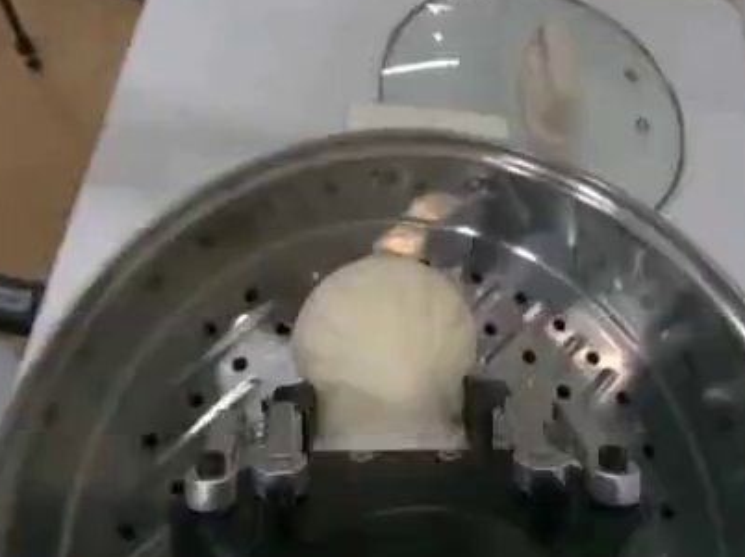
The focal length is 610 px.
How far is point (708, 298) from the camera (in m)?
0.225
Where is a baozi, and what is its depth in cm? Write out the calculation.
Position in the image: (380, 348)
Opposite edges: (293, 356), (474, 340)
Size in the image = √((474 - 293)² + (356 - 340)²) = 182 px
True size ≈ 5.9 cm
Depth = focal length × true size / size in the image = 610 × 5.9 / 182 = 19.8 cm
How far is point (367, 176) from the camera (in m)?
0.268
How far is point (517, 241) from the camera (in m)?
0.303
